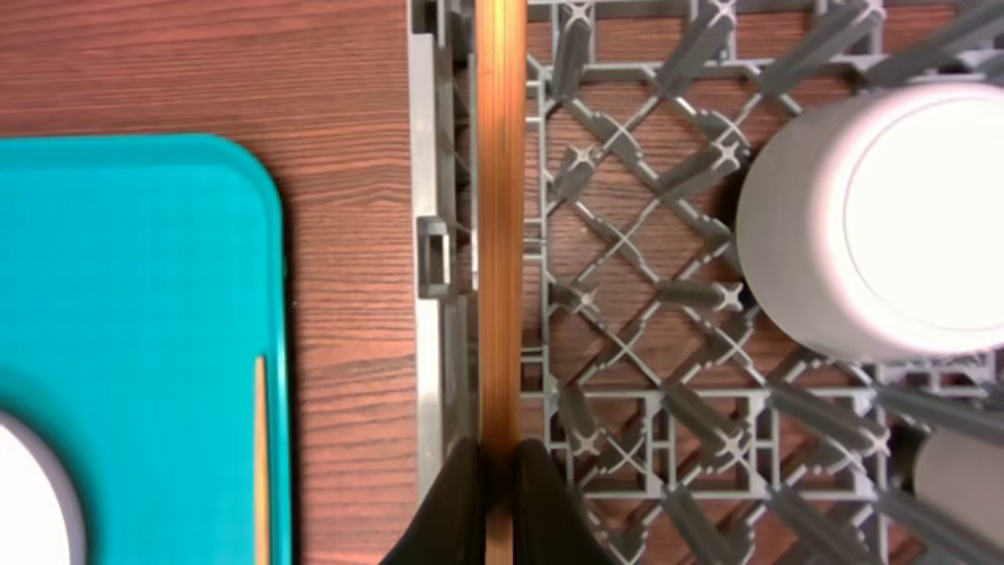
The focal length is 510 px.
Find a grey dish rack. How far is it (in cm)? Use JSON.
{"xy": [629, 236], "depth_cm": 26.7}
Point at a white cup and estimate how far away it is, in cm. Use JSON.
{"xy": [879, 220], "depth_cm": 17.8}
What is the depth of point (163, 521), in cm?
29.1
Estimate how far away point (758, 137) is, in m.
0.266
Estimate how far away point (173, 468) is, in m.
0.291
